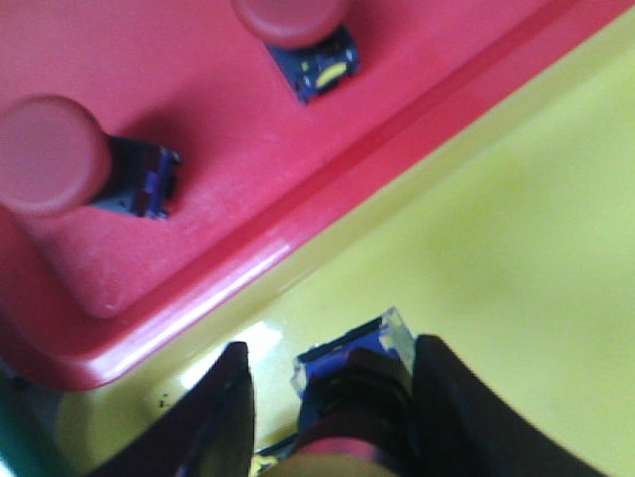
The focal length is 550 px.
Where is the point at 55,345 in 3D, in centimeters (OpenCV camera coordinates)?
(-10.2, 4.2, 22.0)

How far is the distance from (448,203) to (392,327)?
117 millimetres

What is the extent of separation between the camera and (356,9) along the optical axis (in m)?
0.243

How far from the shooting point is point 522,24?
234 mm

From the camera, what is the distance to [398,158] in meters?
0.214

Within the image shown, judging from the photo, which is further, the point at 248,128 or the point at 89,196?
the point at 248,128

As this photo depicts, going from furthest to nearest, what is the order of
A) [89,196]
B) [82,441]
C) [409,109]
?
[409,109] → [82,441] → [89,196]

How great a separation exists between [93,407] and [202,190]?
9.7 centimetres

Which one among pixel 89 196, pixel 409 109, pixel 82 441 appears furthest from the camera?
pixel 409 109

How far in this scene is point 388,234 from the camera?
24.2 cm

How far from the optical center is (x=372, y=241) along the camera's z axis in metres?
0.242

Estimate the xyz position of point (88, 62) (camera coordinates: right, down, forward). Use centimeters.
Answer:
(-10.3, -7.9, 25.2)

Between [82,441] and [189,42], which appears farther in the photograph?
[189,42]

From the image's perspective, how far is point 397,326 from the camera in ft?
0.466

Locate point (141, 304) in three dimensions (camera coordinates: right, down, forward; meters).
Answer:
(-0.075, 0.028, 0.238)

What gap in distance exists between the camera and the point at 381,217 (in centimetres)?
23.8

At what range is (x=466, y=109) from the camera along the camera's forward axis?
21.4 centimetres

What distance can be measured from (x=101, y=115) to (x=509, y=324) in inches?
7.95

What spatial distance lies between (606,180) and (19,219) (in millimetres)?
256

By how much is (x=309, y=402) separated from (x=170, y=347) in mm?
120

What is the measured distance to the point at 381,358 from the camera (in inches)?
4.79

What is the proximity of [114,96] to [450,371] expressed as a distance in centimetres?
21.1

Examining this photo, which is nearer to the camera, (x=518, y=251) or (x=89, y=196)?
(x=89, y=196)
